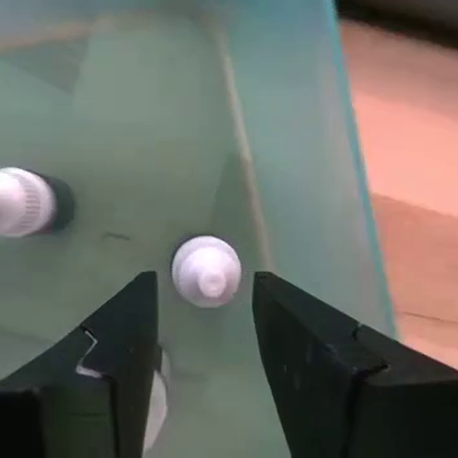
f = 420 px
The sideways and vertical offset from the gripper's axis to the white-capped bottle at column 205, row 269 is 3 mm left and 11 mm up.
